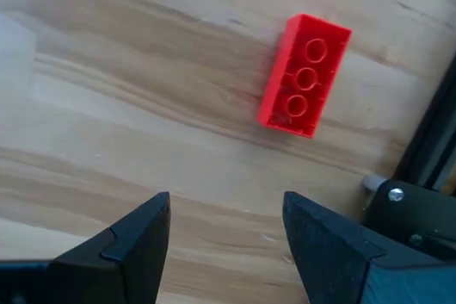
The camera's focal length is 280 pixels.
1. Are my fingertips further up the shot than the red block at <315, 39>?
no
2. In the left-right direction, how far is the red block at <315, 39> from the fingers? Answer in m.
0.052 meters right
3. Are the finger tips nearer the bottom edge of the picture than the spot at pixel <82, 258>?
no
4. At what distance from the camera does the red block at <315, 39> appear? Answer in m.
0.155 meters
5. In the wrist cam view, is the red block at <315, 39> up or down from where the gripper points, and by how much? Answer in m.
0.062 meters up
